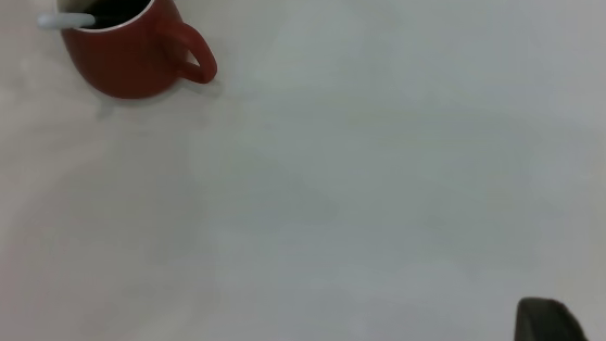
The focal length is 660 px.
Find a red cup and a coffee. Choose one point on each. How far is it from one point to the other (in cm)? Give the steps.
Red cup: pixel (134, 59), depth ≈ 52.4 cm
Coffee: pixel (122, 4), depth ≈ 54.4 cm
Gap in the image plane ≈ 5.0 cm
Depth gap = 54.4 - 52.4 = 2.0 cm
Distance = √(gap in the image plane² + depth gap²) = √(5.0² + 2.0²) = 5.4 cm
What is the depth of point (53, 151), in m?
0.546
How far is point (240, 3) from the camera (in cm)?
62.6
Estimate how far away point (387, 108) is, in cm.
57.2
